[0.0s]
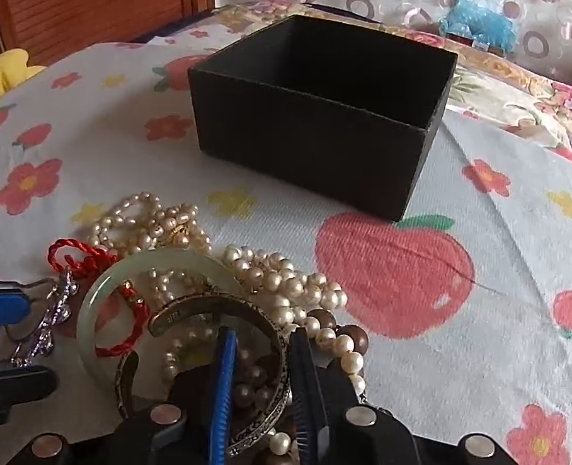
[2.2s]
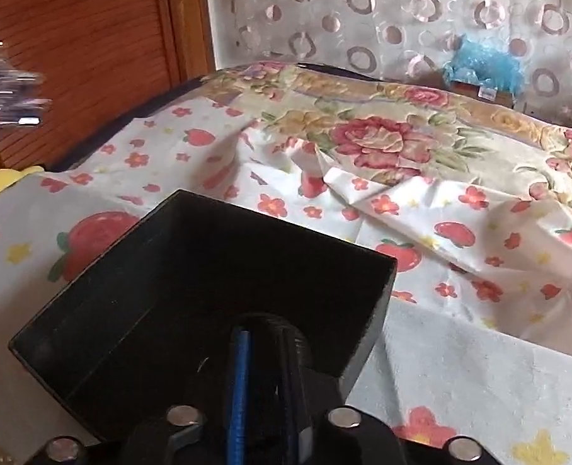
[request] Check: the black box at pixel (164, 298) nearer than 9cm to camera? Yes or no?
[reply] No.
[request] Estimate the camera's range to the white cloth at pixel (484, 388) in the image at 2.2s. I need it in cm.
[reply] 16.9cm.
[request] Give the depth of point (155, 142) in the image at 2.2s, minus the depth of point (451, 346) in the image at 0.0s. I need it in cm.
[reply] 70.4cm.
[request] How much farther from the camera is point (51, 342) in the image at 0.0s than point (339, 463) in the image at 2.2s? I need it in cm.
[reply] 7.2cm.
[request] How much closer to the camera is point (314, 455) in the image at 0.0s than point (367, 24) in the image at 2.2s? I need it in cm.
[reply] 162.9cm.
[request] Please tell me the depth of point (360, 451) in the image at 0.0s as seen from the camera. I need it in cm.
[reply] 7.1cm.
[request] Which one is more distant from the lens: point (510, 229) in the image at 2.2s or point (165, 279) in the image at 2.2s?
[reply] Point (510, 229) in the image at 2.2s.
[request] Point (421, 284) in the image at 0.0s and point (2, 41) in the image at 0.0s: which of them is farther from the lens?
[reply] Point (2, 41) in the image at 0.0s.
